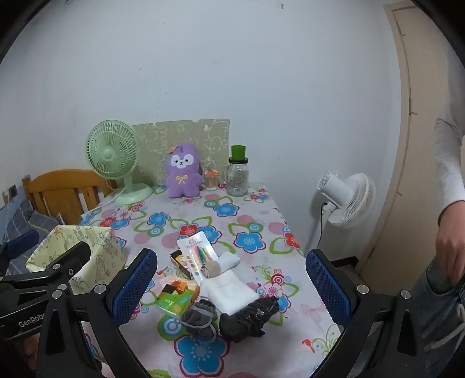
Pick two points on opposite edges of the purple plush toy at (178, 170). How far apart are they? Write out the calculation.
Real size ≈ 12.8 cm
Edge pixels: (166, 171), (199, 169)
Size in pixels = √((199 - 166)² + (171 - 169)²) = 33 px
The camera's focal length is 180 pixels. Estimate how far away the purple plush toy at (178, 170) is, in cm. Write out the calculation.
Depth = focal length × real size / size in pixels = 180 × 12.8 / 33 = 69.8 cm
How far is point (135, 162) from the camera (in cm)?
55.3
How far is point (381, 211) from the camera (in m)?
0.90
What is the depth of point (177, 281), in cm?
28.5
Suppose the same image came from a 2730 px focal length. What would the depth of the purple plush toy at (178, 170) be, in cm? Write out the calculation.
Depth = focal length × real size / size in pixels = 2730 × 12.8 / 33 = 1058.9 cm
